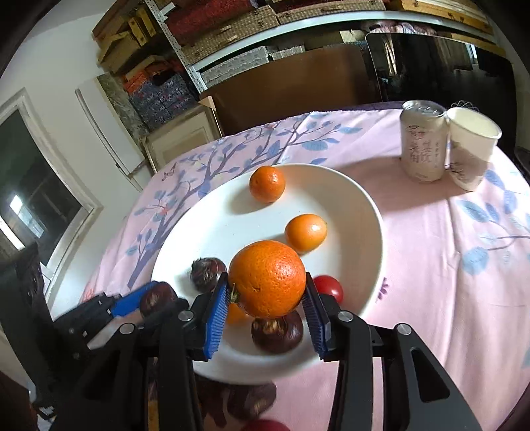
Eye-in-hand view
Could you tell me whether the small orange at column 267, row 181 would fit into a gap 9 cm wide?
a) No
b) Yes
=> b)
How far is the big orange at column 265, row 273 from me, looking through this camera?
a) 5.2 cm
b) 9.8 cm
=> b)
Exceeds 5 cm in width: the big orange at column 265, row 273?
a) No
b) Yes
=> a)
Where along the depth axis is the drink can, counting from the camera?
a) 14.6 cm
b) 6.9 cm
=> a)
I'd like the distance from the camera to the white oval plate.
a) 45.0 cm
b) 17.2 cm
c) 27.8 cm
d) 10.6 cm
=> c)
